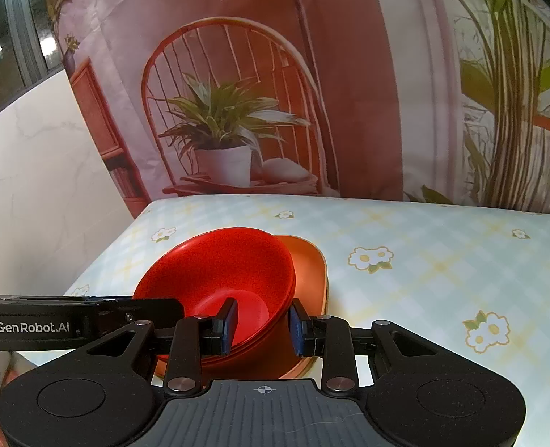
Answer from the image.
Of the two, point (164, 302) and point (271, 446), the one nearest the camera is point (271, 446).
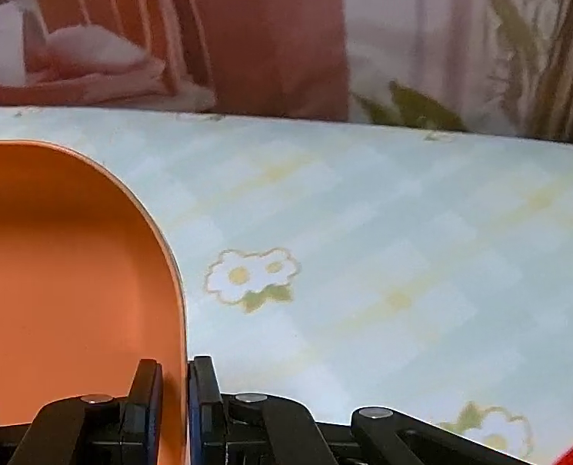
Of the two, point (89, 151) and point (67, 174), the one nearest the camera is point (67, 174).
